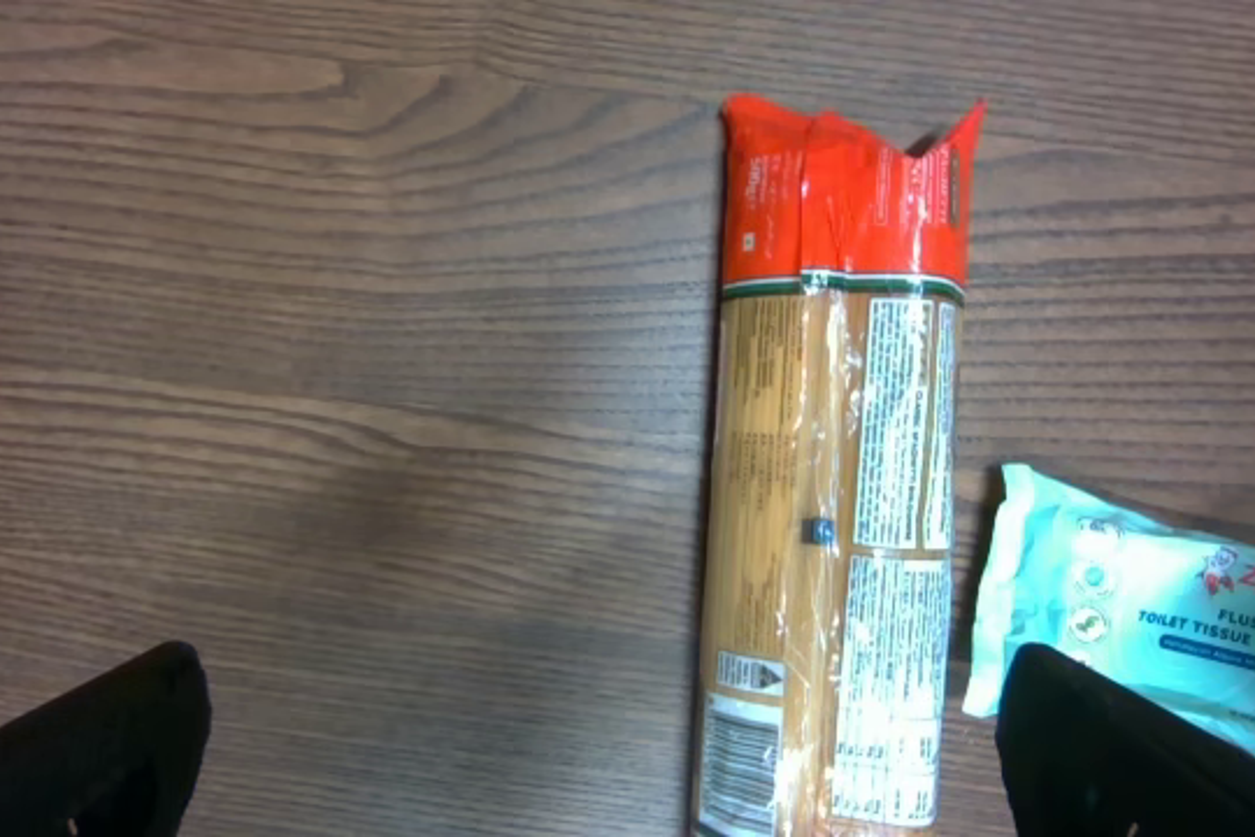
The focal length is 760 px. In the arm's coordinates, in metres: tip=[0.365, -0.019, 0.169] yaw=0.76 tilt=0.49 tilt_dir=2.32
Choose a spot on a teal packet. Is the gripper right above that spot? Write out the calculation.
Teal packet: at (1179, 607)
Spot straight below the gripper: (584, 528)
Error right in the picture ≈ 0.206 m
Error up in the picture ≈ -0.024 m
Picture right, in the arm's axes = (cos(yaw), sin(yaw)) = (cos(0.76), sin(0.76)) = (0.725, 0.689)
Picture up, in the arm's axes = (-sin(yaw), cos(yaw)) = (-0.689, 0.725)
Move = error right × picture right + error up × picture up = 0.206 × (0.725, 0.689) + (-0.024) × (-0.689, 0.725) = (0.166, 0.125) m
New position = tip + move = (0.365, -0.019) + (0.166, 0.125) = (0.531, 0.106) m
Length of the move = √(0.166² + 0.125²) = 0.208 m
Lined up (within 0.02 m)? 0.208 ≥ 0.02, so no
